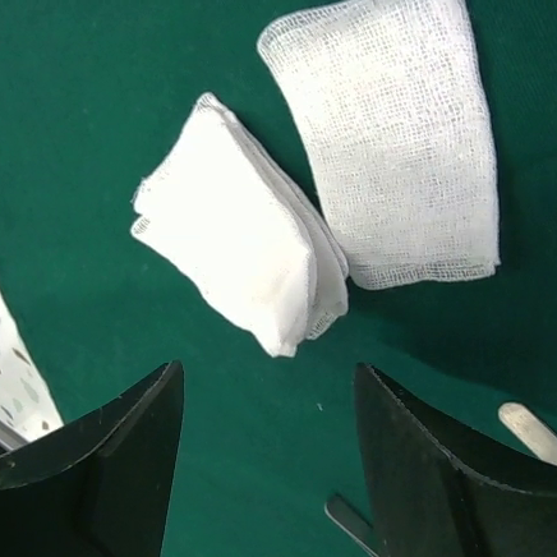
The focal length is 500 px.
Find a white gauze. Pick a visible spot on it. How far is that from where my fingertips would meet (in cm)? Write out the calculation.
Where the fingertips would meet: pixel (267, 375), depth ≈ 14.9 cm
White gauze: pixel (377, 77), depth ≈ 11.7 cm
Ahead = object depth − fingertip depth = 11.7 − 14.9 = -3.2 cm
Right of the fingertips ≈ 2.6 cm
Down from the fingertips ≈ -7.3 cm
Total distance = √(ahead² + right² + down²) = √((-3.2)² + 2.6² + (-7.3)²) = 8.4 cm
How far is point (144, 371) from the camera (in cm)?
25.5
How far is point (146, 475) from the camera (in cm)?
10.6
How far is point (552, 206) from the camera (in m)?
0.112
